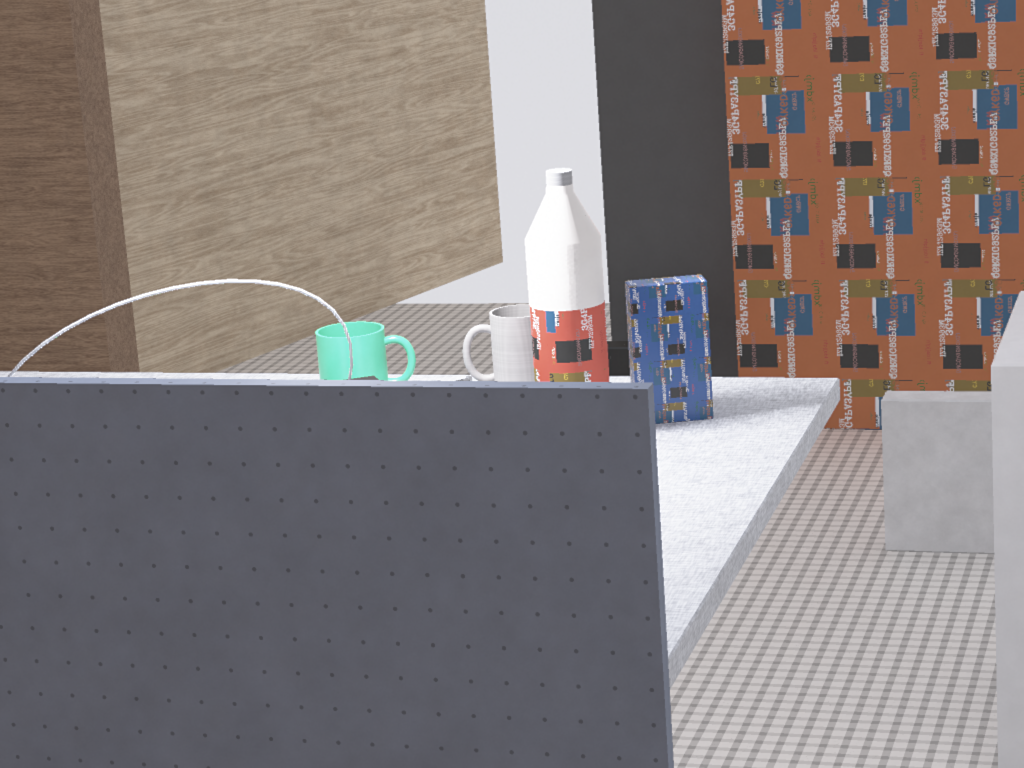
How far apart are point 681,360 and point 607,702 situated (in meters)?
0.828

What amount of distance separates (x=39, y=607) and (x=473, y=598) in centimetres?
42.1

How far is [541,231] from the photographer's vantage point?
108.94 inches

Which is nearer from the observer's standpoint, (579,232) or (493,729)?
(493,729)

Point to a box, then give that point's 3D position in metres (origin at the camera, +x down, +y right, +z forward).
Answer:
(671, 345), at (-0.045, 0.188, 2.831)

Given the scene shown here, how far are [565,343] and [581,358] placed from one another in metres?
0.026

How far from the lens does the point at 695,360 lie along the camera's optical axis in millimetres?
2839

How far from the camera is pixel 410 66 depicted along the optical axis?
7.833 meters

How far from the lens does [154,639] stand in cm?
218.7

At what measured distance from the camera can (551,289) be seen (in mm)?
2771

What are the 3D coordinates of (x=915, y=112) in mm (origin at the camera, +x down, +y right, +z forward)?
(-657, 977, 5826)

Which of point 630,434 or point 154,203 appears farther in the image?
point 154,203

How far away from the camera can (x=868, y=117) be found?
5862mm

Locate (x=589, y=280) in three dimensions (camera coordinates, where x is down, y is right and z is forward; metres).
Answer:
(-0.119, 0.089, 2.774)

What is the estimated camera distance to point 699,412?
112.39 inches

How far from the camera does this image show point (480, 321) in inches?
296.62

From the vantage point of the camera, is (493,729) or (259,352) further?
(259,352)

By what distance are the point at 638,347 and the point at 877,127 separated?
3.177 metres
